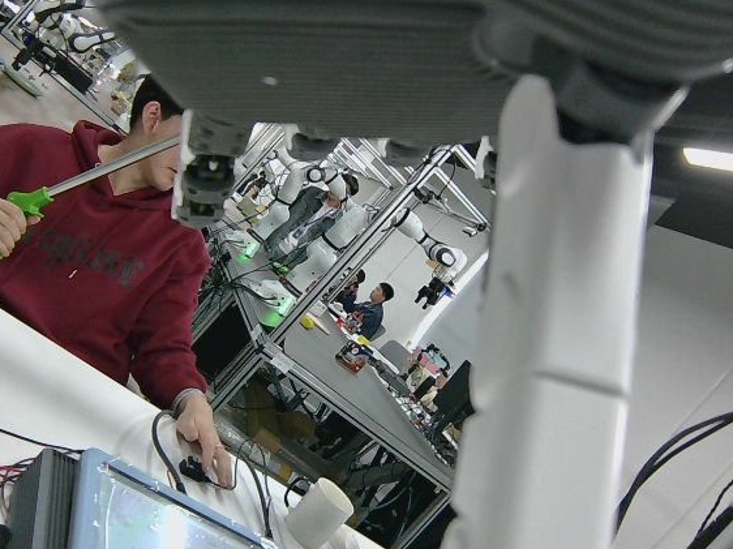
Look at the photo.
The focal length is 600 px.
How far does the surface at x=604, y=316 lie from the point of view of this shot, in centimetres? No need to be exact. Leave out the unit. 7
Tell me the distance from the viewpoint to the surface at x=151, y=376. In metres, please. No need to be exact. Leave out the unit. 1.33
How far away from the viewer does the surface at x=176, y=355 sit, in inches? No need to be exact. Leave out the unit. 54
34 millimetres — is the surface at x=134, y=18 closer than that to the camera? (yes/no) no
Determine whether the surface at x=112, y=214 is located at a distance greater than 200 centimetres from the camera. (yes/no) no
